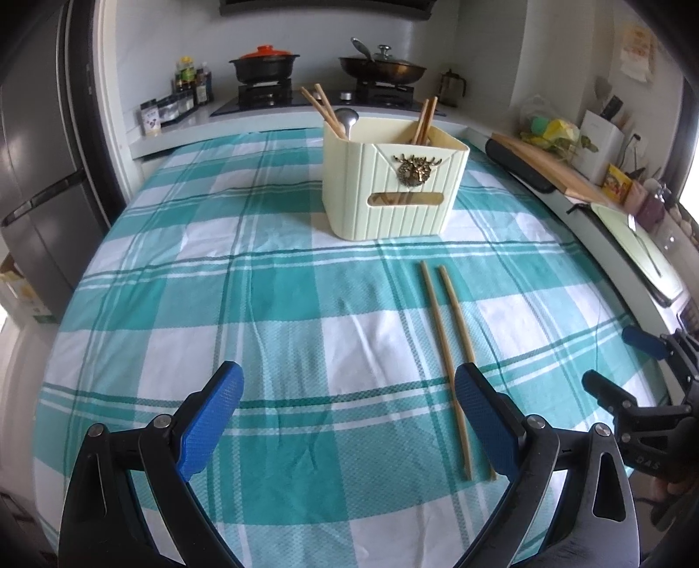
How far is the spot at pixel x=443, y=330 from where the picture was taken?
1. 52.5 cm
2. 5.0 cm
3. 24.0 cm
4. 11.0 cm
3
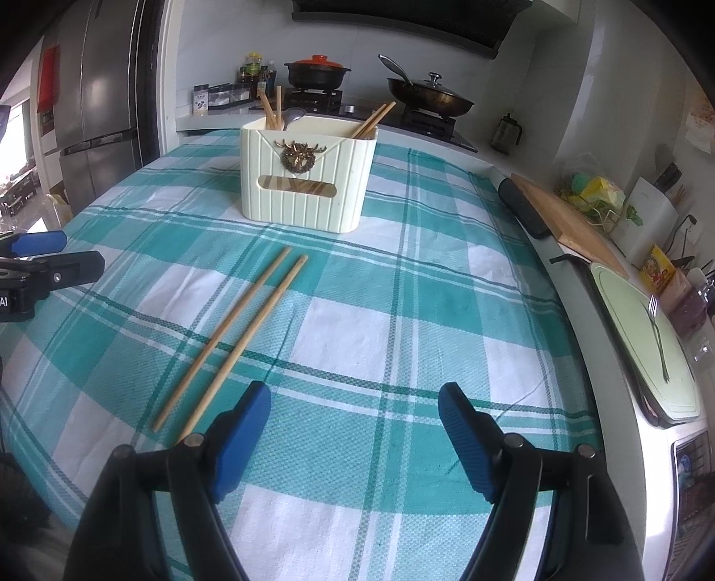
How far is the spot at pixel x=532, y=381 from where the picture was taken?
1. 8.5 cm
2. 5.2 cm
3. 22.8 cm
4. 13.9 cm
3
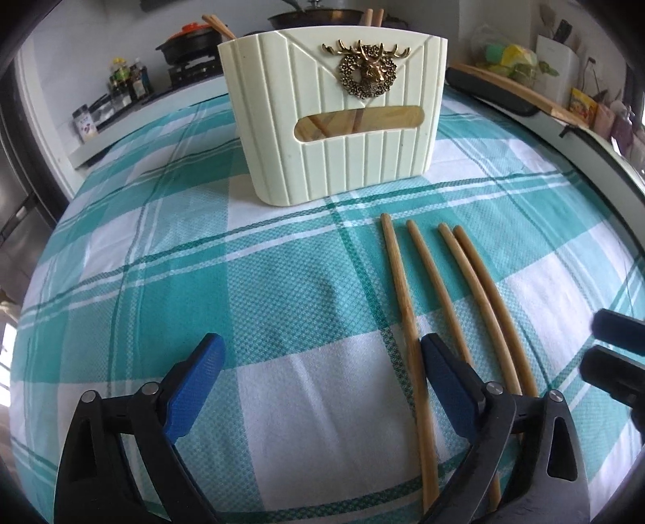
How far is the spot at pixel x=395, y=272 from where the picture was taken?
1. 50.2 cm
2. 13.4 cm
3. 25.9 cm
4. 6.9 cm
2
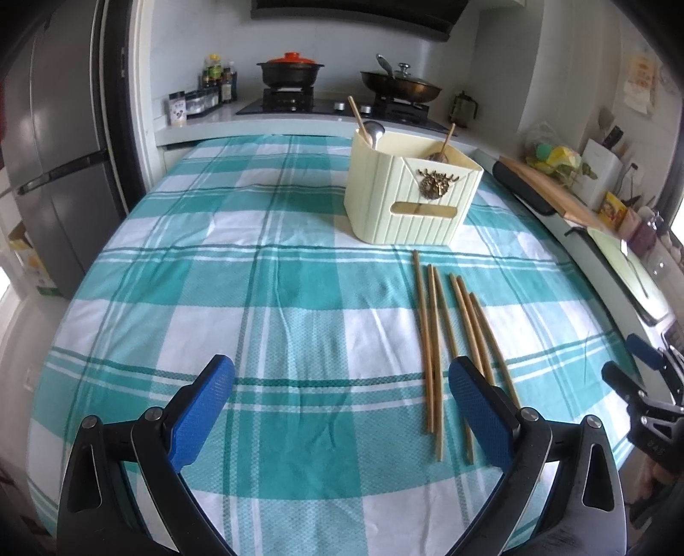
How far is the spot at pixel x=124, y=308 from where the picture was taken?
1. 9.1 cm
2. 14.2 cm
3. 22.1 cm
3
